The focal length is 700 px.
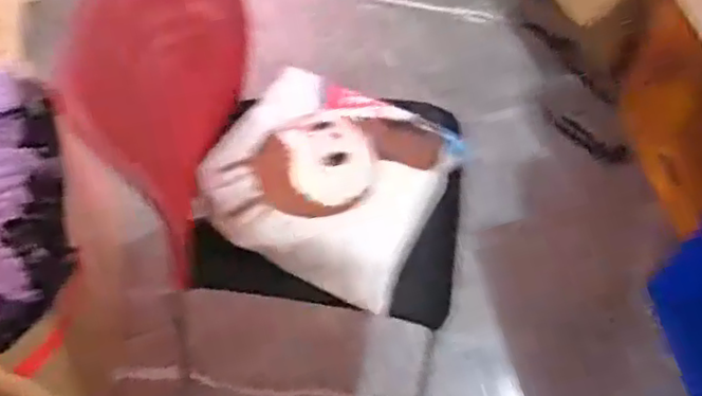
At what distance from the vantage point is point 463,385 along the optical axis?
1.537 meters

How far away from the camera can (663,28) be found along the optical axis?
1.797 metres

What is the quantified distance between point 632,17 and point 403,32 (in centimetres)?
86.6

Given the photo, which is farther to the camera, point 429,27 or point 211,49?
point 429,27

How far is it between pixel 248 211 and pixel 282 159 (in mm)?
103

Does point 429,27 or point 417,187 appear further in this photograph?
point 429,27

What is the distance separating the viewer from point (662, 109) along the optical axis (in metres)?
1.930

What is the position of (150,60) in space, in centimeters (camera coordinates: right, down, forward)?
(-34.1, -23.3, 118.9)

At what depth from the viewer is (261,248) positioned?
1.118 metres

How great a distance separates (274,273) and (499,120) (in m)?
1.428

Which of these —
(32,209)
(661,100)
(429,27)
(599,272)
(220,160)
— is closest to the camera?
(32,209)

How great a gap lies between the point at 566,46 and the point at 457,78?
385mm

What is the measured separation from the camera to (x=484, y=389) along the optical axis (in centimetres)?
152.8

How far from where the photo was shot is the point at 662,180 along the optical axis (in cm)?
203.2

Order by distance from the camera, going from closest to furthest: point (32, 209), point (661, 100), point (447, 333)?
point (32, 209) < point (447, 333) < point (661, 100)

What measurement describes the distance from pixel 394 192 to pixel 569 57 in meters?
1.456

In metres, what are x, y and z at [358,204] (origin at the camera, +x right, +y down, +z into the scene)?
(0.013, 0.011, 1.142)

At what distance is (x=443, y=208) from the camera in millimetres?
1233

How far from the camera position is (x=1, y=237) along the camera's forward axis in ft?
3.583

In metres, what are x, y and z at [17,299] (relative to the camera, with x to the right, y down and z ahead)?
(-0.486, 0.147, 1.019)

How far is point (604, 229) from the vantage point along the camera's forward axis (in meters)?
1.748

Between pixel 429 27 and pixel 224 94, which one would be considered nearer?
pixel 224 94

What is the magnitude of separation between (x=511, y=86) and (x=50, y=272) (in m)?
1.634
